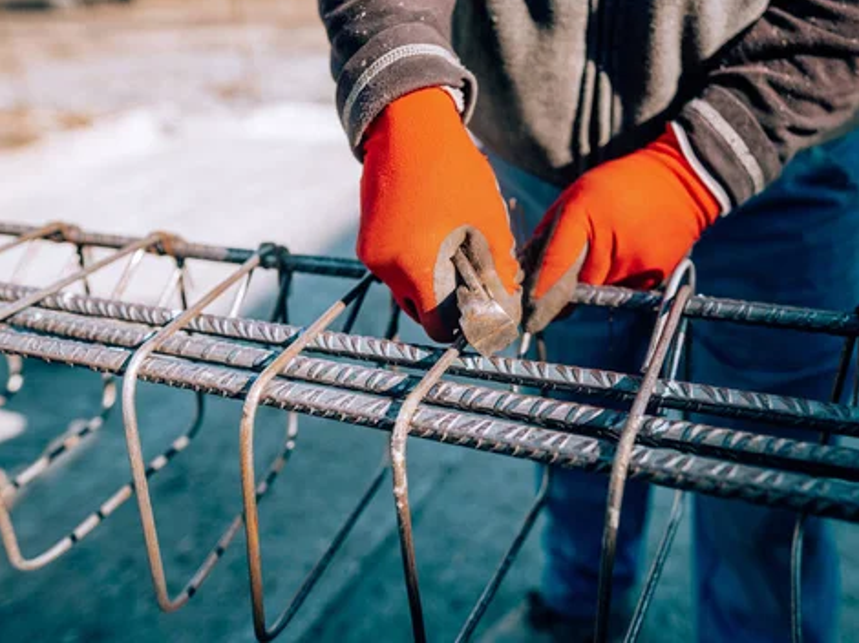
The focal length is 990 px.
Find the distance between the orange work glove at [432, 212] and the camera. (Unit: millimeters)
=> 644mm
Find the distance between the jacket cuff at [399, 75] and the camera. (Unit: millimeters)
=> 678mm
Find the distance between point [786, 362] and the camera. (Unit: millimeters)
=> 837mm
